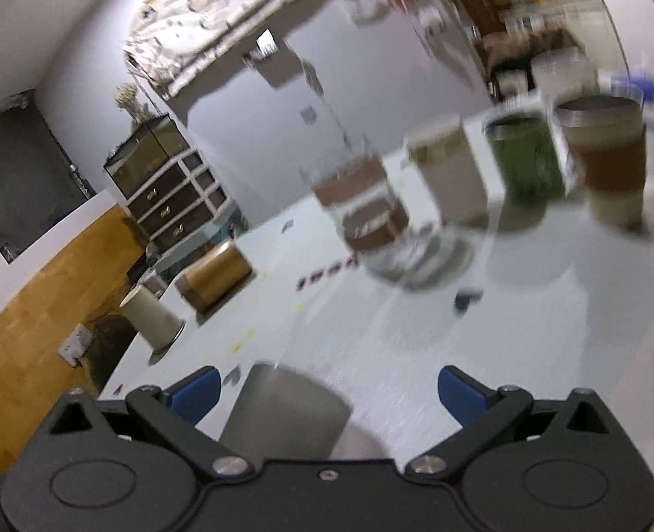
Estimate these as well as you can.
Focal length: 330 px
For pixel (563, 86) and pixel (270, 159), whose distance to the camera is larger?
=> pixel (270, 159)
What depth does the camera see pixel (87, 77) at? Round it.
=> 114 cm
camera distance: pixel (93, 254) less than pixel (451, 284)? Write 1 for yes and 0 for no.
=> 0
